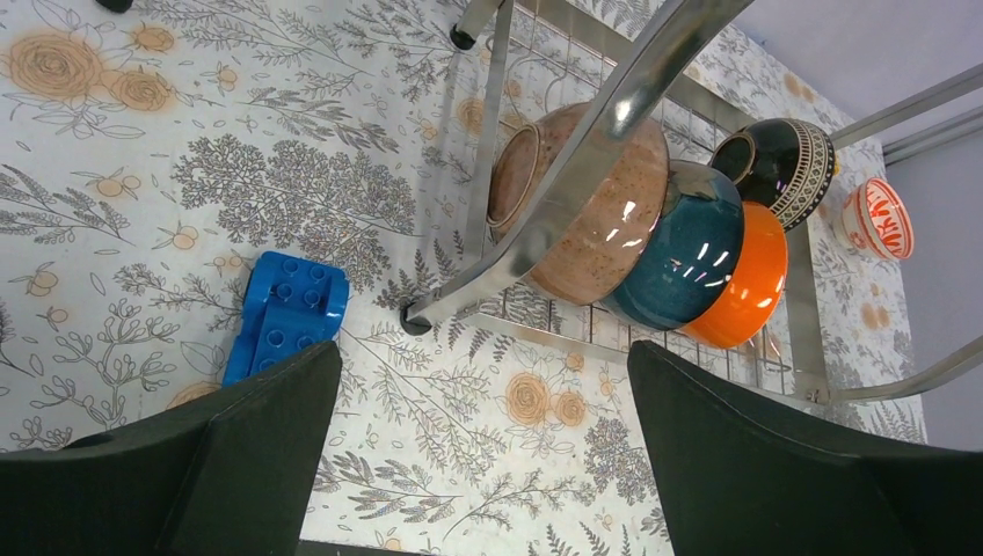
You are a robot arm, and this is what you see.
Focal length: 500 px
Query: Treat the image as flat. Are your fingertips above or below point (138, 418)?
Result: Above
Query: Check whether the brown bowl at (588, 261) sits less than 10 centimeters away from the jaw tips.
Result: No
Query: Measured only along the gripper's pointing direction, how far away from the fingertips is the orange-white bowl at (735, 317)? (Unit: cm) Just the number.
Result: 12.0
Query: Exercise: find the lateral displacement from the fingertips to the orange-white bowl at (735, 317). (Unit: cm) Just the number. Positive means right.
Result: 16.8
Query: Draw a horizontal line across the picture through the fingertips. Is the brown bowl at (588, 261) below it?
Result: No
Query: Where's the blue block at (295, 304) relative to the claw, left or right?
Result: left
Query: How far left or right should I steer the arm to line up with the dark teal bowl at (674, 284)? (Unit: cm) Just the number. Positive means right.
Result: 11.3
